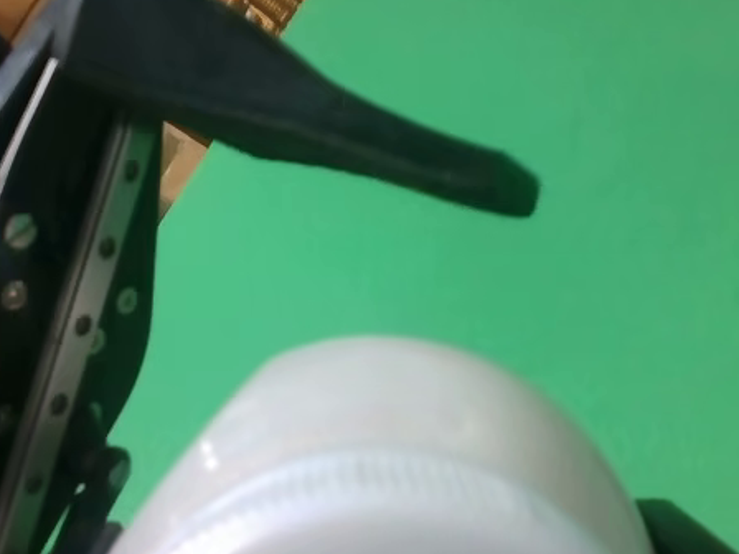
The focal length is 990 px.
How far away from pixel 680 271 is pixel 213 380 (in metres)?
0.307

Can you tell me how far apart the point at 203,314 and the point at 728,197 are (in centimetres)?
35.5

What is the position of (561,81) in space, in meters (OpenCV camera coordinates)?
(0.104, -0.105, 0.544)

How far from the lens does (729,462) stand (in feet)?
1.283

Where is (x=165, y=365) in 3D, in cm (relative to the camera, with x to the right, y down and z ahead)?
(-13.9, 6.0, 67.1)

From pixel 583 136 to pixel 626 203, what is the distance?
0.179ft

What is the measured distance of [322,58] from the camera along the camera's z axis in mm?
712

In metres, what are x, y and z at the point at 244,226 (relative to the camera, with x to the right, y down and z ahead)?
(-0.086, -0.035, 0.682)

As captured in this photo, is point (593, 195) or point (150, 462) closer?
point (593, 195)

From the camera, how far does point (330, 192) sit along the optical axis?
637 millimetres

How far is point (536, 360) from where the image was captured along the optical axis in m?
0.471

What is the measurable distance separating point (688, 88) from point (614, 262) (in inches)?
3.69

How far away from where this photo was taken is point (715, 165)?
45.6 cm

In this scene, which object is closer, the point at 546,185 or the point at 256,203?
the point at 546,185

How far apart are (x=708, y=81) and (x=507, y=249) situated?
0.123m

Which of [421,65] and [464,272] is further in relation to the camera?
[421,65]

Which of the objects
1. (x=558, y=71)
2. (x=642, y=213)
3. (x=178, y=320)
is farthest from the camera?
(x=178, y=320)

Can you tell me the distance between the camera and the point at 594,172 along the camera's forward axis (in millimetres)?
500

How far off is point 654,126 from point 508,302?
0.110 meters

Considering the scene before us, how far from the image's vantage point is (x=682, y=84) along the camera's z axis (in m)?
0.490

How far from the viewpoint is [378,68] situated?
66.2 centimetres

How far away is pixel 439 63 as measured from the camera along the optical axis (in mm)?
622

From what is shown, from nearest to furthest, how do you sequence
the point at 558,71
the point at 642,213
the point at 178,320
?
the point at 642,213 < the point at 558,71 < the point at 178,320
